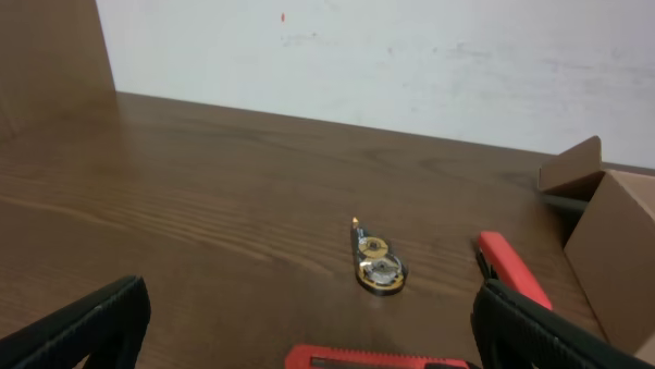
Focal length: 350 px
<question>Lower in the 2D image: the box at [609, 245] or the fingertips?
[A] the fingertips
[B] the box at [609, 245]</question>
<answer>[A] the fingertips</answer>
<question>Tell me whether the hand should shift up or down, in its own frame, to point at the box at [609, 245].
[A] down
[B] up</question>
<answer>[A] down</answer>
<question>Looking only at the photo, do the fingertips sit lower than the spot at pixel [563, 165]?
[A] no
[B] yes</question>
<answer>[B] yes</answer>
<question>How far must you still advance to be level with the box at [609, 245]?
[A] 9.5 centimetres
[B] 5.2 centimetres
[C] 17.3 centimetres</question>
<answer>[C] 17.3 centimetres</answer>
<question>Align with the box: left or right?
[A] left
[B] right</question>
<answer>[B] right</answer>
